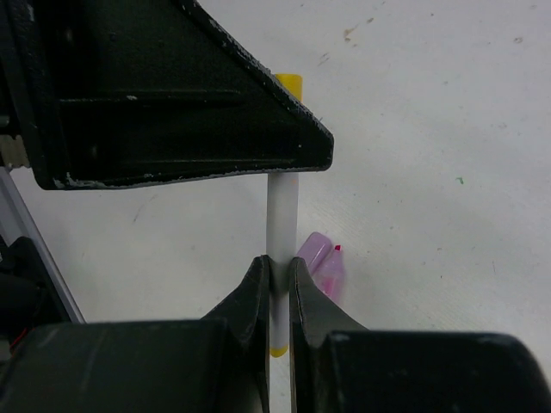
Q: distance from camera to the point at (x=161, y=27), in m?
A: 0.089 meters
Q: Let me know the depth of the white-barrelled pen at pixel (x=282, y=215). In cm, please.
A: 13.1 centimeters
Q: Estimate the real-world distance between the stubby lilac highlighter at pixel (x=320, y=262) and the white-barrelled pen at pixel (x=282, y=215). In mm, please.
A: 188 millimeters
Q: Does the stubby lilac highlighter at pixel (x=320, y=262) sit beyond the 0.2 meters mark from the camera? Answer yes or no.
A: yes
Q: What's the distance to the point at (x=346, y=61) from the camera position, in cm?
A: 40.2 centimeters
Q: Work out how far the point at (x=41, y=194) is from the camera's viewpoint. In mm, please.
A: 481 millimeters
